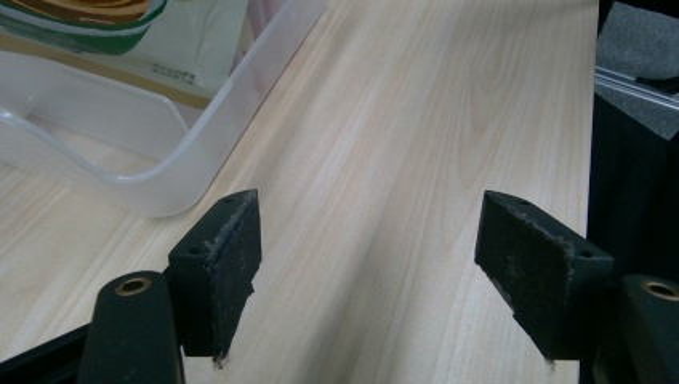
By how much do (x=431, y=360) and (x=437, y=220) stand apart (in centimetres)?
7.0

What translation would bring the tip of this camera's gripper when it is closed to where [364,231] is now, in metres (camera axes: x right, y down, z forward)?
(0.003, 0.013, 0.068)

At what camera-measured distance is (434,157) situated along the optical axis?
0.21 meters

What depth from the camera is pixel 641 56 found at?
1.31 m

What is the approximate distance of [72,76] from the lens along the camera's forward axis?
145mm

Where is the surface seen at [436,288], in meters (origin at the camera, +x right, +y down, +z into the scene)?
(0.047, 0.047, 0.169)

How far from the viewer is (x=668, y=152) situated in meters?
0.30

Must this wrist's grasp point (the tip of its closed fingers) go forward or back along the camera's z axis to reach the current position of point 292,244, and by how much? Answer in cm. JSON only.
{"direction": "forward", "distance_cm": 6.2}

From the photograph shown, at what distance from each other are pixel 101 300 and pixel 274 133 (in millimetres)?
158

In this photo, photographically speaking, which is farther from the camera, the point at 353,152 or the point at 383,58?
the point at 383,58

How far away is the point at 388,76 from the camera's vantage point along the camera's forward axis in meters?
0.24

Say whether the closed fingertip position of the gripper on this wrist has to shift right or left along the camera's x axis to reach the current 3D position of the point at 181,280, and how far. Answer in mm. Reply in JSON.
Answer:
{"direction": "left", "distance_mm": 41}

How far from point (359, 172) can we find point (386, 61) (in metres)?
0.10

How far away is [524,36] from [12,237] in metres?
0.35

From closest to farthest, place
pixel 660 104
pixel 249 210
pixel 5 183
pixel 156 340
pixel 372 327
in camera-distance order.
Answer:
pixel 156 340, pixel 249 210, pixel 372 327, pixel 5 183, pixel 660 104

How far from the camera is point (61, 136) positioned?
198mm

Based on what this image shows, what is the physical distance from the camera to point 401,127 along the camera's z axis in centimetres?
21.6

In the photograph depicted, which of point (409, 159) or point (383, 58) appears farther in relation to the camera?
point (383, 58)

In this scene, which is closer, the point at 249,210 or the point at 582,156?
the point at 249,210

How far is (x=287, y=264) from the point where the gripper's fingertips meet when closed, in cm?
7.3

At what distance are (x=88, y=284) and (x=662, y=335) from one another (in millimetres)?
198

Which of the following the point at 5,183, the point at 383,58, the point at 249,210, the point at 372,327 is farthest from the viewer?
the point at 383,58

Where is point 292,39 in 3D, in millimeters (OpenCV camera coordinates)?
(-30, -98, 221)

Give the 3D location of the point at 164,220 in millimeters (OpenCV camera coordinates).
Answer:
(-91, 14, 179)

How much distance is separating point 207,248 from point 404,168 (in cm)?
14.8

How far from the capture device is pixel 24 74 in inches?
6.37

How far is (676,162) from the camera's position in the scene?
11.46 inches
